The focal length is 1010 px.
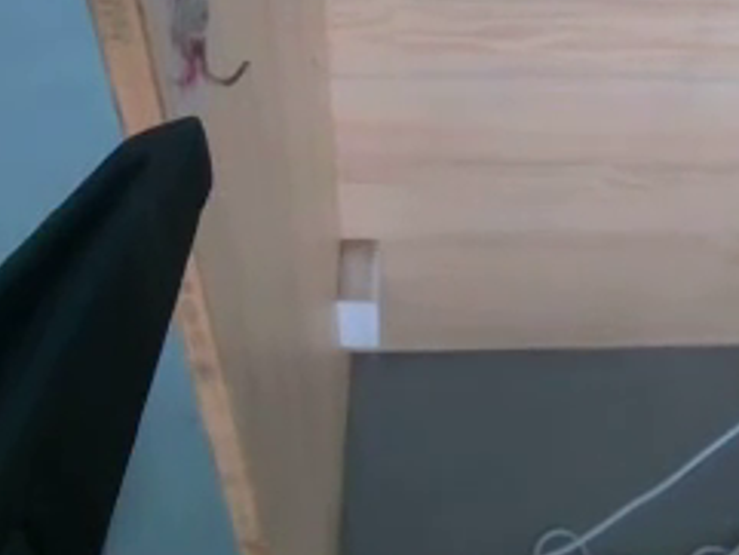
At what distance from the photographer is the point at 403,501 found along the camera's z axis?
1.126 m

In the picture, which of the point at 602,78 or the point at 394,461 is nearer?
the point at 602,78

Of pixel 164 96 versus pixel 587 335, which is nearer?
pixel 164 96

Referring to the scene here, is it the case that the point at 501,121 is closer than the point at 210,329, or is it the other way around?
the point at 210,329

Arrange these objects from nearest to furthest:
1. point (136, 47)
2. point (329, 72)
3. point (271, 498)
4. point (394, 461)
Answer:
point (136, 47) < point (271, 498) < point (329, 72) < point (394, 461)

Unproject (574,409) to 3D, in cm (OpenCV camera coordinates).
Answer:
(23.8, 15.5, 117.8)

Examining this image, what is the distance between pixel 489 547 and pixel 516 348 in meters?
0.234

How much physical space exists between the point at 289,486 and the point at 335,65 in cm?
38.6

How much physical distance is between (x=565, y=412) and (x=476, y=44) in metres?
0.483

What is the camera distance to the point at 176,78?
0.326 meters

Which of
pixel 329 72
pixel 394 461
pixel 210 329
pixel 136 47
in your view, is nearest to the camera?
pixel 136 47

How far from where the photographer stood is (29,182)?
5.162 ft

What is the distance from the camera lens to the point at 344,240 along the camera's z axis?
3.500 ft

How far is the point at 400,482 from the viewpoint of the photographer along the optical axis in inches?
44.82

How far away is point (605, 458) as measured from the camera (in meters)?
1.142

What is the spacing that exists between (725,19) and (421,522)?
0.598 m

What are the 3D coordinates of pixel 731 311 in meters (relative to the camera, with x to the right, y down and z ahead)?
(0.422, 0.044, 1.165)

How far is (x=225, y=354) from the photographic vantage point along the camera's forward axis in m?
0.435

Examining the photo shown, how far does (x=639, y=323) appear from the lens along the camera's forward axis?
118.5 centimetres

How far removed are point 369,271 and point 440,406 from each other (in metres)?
0.230

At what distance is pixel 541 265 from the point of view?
110.2 cm

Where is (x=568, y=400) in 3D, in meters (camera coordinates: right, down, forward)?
(0.232, 0.145, 1.183)

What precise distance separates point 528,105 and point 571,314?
1.061 ft
